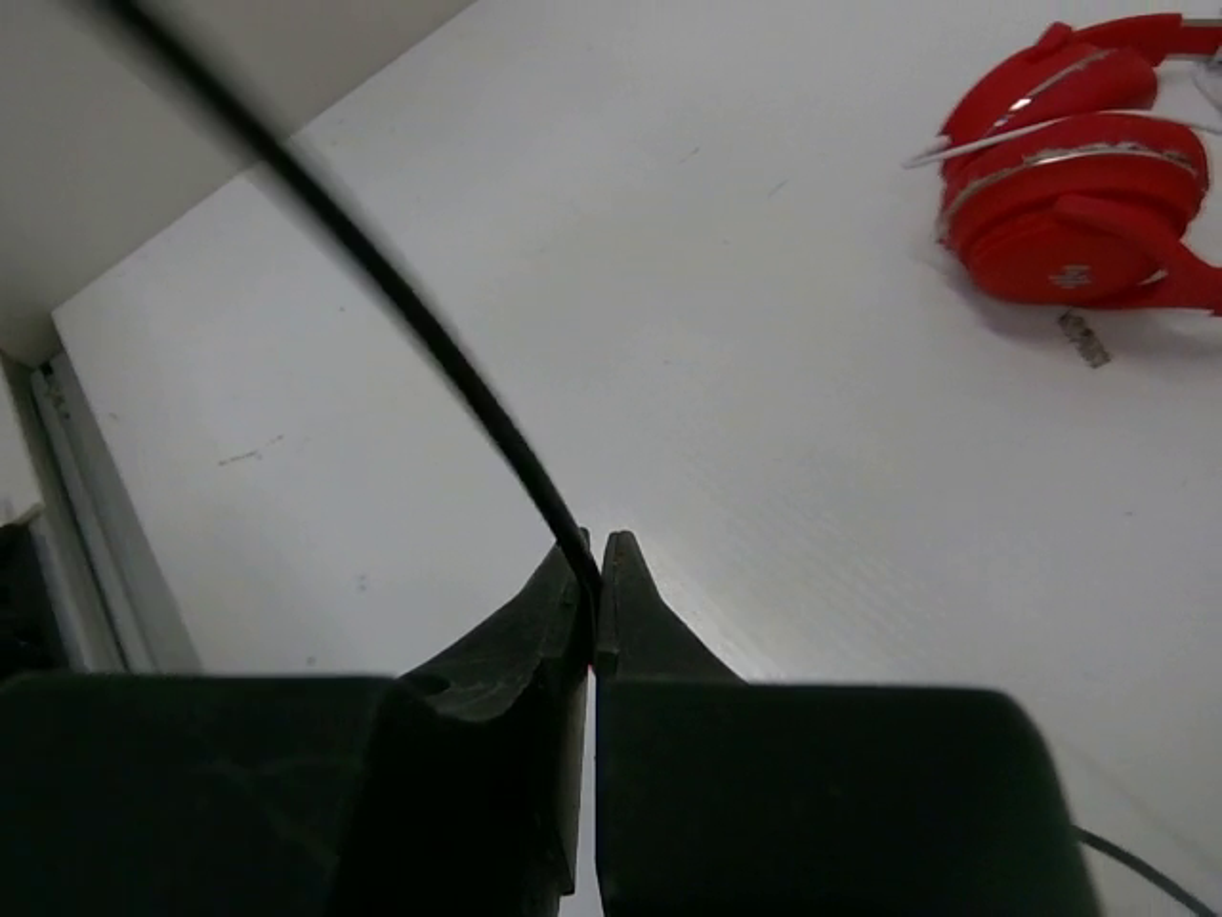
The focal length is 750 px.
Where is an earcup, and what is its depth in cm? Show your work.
Position in the image: (1028, 256)
Opposite edges: (1051, 125), (1108, 297)
Apparent size = √((1108 - 1051)² + (297 - 125)²) = 181 px
Physical size ≈ 7.1 cm
Depth = focal length × physical size / apparent size = 750 × 7.1 / 181 = 29.4 cm
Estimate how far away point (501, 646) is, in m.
0.087
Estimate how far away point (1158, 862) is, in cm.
22.1
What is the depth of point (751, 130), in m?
0.440
